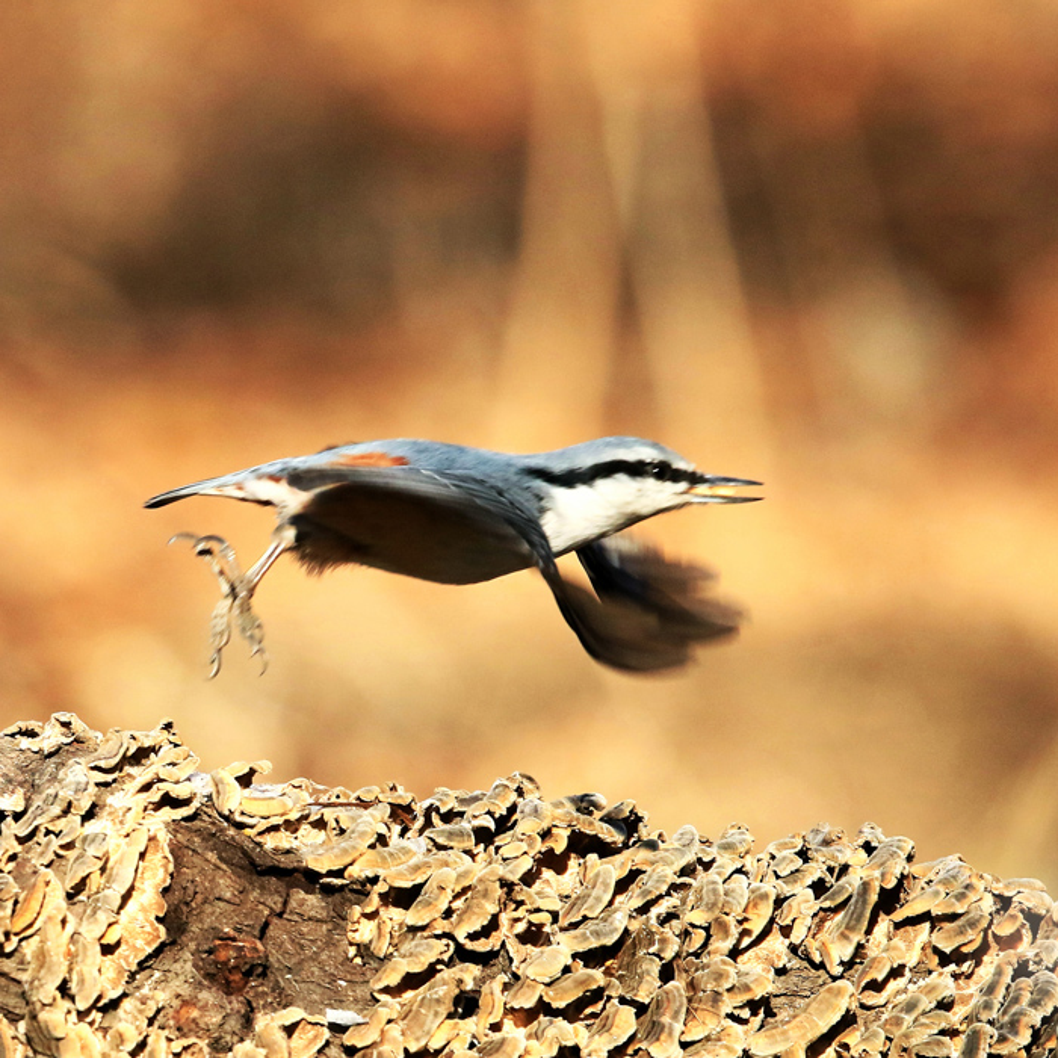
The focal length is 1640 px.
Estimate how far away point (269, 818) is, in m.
0.33
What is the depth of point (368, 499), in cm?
34.6
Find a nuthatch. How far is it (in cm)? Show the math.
Position in the image: (490, 532)
Edge pixels: (145, 505), (757, 496)
Size in the image = sqrt((757 - 145)^2 + (505 - 496)^2) = 612 px
Physical size ≈ 13.7 cm
Depth = focal length * physical size / size in the image = 1640 * 13.7 / 612 = 36.7 cm
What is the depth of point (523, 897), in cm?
32.0
